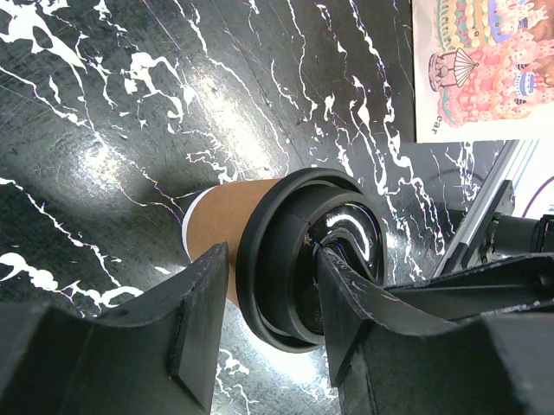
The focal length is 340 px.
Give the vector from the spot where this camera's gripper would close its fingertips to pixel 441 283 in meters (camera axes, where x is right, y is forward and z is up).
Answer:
(0.075, 0.002, -0.014)

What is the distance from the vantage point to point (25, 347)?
0.108 ft

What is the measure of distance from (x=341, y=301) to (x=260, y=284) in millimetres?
48

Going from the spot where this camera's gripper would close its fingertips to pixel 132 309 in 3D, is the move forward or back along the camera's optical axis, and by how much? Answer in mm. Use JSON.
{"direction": "back", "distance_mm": 73}

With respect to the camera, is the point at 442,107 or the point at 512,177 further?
the point at 512,177

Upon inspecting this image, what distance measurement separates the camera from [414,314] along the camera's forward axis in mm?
76

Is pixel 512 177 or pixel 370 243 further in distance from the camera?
pixel 512 177

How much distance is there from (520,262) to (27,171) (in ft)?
0.737

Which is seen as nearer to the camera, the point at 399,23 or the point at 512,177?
the point at 399,23

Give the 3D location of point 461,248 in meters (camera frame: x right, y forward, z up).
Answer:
(0.273, 0.498, -0.056)

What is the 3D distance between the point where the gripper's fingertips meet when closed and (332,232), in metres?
0.028

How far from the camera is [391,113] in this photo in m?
0.340

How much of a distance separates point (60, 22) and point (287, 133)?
151 millimetres

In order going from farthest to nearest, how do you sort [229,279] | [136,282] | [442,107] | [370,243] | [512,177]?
[512,177]
[442,107]
[136,282]
[370,243]
[229,279]

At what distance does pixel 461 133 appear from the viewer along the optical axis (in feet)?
1.117

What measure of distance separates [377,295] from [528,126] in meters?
0.300

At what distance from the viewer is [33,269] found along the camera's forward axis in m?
0.164

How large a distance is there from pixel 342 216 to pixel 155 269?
0.394 feet

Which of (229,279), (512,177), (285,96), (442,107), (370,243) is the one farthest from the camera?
(512,177)

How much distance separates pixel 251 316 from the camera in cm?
13.7

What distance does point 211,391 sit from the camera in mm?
114

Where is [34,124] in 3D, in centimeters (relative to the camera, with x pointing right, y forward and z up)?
(-11.5, 15.7, 4.0)

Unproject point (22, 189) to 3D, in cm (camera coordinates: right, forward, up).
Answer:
(-12.1, 15.8, 1.0)

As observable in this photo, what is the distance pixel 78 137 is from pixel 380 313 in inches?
6.57

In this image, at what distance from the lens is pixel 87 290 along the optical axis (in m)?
0.181

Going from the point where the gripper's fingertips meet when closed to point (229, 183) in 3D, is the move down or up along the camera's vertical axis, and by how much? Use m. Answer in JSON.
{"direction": "up", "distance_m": 0.035}

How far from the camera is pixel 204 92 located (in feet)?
0.688
